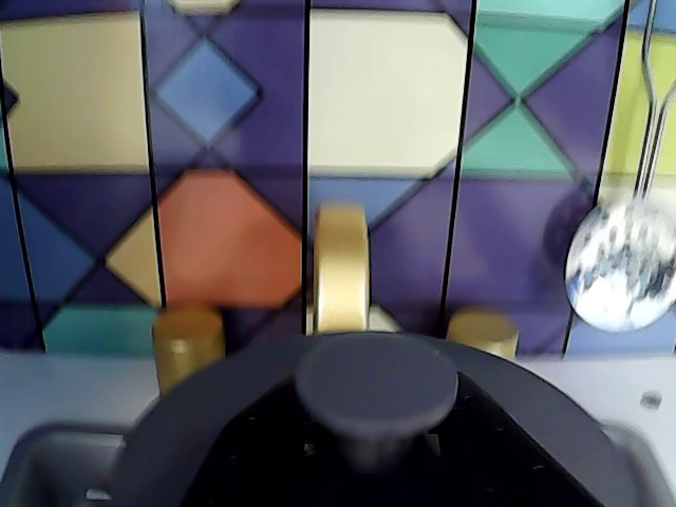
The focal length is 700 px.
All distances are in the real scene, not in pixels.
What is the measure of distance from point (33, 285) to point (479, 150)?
0.623 ft

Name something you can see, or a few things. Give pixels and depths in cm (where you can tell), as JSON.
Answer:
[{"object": "gold faucet", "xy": [343, 269], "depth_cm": 19.5}, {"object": "dark gray lid", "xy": [212, 406]}]

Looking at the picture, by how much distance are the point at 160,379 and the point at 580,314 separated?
0.164 m

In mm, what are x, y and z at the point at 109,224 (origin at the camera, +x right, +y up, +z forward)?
(-99, 10, 266)

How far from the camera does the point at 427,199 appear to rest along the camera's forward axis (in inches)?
10.44

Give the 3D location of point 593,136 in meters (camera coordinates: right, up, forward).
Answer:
(0.087, 0.043, 0.258)

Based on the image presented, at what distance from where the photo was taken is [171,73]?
239mm

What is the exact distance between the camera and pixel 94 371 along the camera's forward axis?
28.7 cm

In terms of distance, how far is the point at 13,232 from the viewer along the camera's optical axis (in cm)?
26.9

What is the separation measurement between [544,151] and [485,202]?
30mm

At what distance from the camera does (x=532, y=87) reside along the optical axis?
0.247 meters

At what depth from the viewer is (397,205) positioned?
0.265 m

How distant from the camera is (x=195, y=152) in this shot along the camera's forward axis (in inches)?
9.94

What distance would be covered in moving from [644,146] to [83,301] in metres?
0.235

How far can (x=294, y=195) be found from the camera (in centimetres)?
26.2
